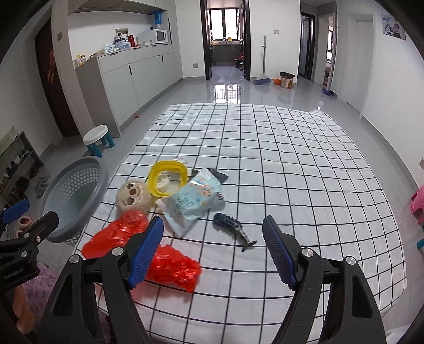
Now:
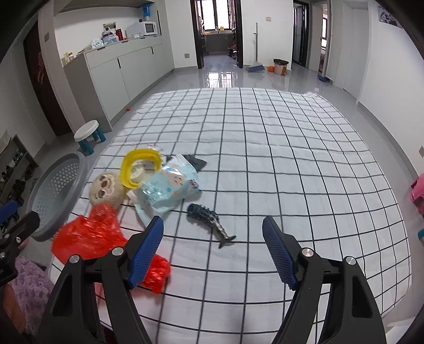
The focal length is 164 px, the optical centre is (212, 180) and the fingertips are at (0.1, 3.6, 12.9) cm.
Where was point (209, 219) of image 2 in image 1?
[234, 226]
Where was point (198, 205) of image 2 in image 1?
[224, 215]
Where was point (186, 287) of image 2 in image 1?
[214, 286]
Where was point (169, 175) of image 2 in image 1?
[198, 187]
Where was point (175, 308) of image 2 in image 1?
[203, 305]
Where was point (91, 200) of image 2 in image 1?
[118, 205]
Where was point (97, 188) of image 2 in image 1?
[126, 195]
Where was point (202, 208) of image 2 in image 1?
[228, 217]
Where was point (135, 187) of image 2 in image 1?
[162, 196]
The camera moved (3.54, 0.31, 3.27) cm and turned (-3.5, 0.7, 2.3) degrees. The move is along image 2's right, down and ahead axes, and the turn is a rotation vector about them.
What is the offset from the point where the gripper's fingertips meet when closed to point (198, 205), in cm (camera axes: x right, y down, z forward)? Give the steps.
Match in image 1: (224, 215)
Lens distortion: small
Corrected for the turn = (224, 215) rotated by (3.5, -0.7, -2.3) degrees = (223, 204)
Disparity in x = 223 − 198 = 25 px
Pixels from centre = 223 − 212 = 11 px
Depth = (focal length × move right − pixels from centre × move ahead) ÷ disparity = (164 × 3.54 − 11 × 3.27) ÷ 25 = (580.56 − 35.97) ÷ 25 = 544.59 ÷ 25 = 21.8 cm
Right of the camera = (x − centre x) × depth ÷ focal length = (198 − 212) × 21.8 ÷ 164 = -1.9 cm
Down from the camera = (y − centre y) × depth ÷ focal length = (205 − 180) × 21.8 ÷ 164 = 3.3 cm
From the fingertips = (right, down, depth) − fingertips = (-1.9, 3.3, 21.8) − (0.1, 3.6, 12.9) = (-2.0, -0.3, 8.9) cm
Would closing now pinch that exact spot? no
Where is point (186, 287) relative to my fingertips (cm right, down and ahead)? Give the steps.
Match in image 1: (214, 286)
Lens distortion: too large to triangulate
Depth ≈ 15.9 cm
Right of the camera ≈ -3.1 cm
Down from the camera ≈ 12.5 cm
From the fingertips = (right, down, depth) − fingertips = (-3.1, 12.5, 15.9) − (0.1, 3.6, 12.9) = (-3.2, 8.9, 3.0) cm
Would closing now pinch that exact spot? no
